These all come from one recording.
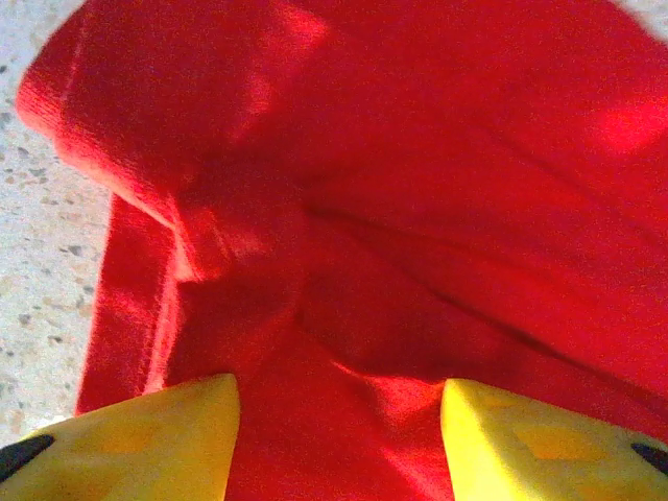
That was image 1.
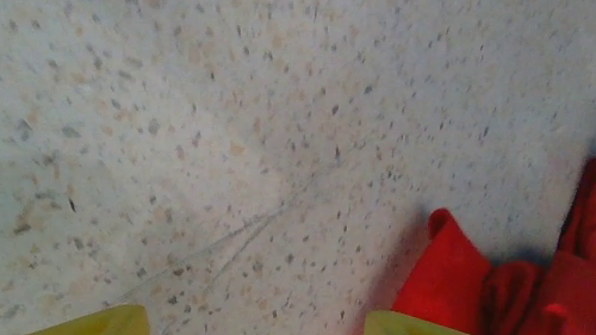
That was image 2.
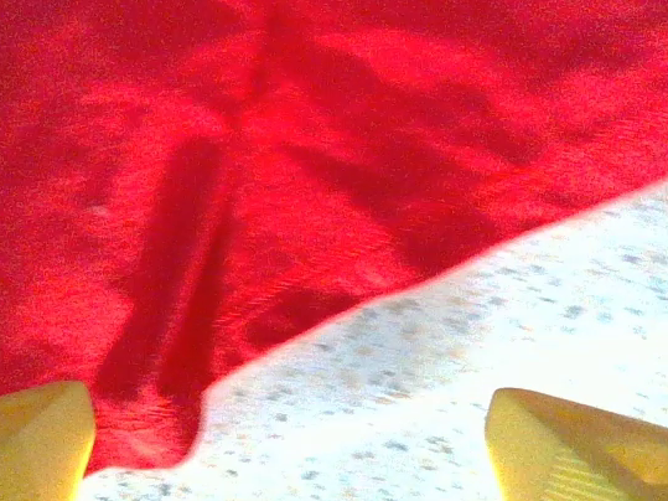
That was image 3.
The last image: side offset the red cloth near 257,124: Left 0.009 m.
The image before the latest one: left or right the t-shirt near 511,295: Right.
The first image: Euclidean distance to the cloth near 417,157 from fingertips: 0.061 m.
